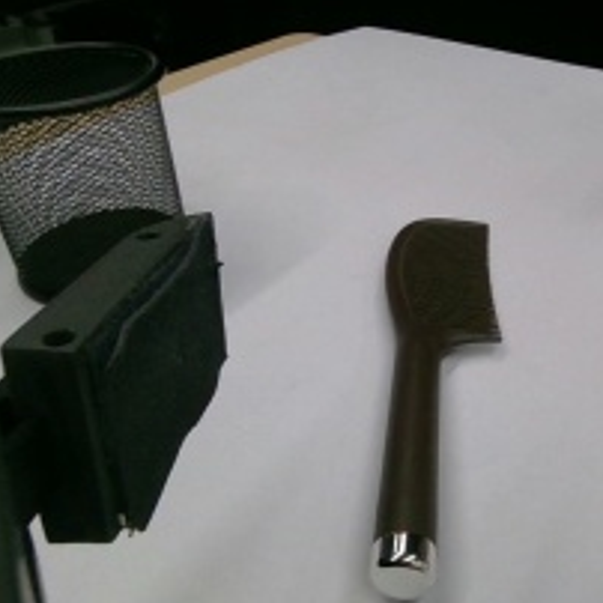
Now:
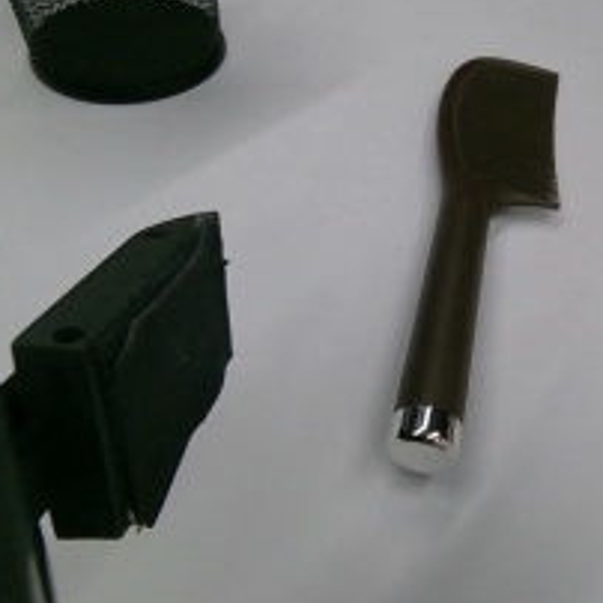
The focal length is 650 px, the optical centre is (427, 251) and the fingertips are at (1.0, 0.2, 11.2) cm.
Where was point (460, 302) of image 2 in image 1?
[422, 434]
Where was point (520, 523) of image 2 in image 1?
out of view
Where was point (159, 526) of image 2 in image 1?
out of view
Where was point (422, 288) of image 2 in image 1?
[386, 428]
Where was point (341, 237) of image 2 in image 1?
[310, 395]
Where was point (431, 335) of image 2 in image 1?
[399, 468]
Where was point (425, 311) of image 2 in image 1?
[391, 449]
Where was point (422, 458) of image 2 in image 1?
[404, 584]
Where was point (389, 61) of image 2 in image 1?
[336, 235]
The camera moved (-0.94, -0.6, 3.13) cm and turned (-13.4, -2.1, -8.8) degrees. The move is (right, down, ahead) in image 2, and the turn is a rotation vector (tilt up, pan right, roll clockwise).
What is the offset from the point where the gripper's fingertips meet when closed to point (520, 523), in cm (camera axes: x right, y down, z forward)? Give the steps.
Same point in image 1: out of view, so can't triangulate
Depth by eye: about 17.1 cm
Right of the camera = (x - centre x) * depth / focal length = (520 - 427) * 17.1 / 650 = 2.4 cm
Down from the camera = (y - centre y) * depth / focal length = (523 - 251) * 17.1 / 650 = 7.2 cm
From the fingertips = (right, down, depth) - fingertips = (2.4, 7.2, 17.1) - (1.0, 0.2, 11.2) = (1.4, 7.0, 5.9) cm
Would the fingertips close on that exact spot? no
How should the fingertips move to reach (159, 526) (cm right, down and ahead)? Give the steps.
Same point in image 1: out of view, so can't triangulate
Depth by eye: about 16.0 cm
Right of the camera = (x - centre x) * depth / focal length = (159 - 427) * 16.0 / 650 = -6.6 cm
Down from the camera = (y - centre y) * depth / focal length = (526 - 251) * 16.0 / 650 = 6.8 cm
From the fingertips = (right, down, depth) - fingertips = (-6.6, 6.8, 16.0) - (1.0, 0.2, 11.2) = (-7.6, 6.6, 4.8) cm
Would the fingertips close on that exact spot? no
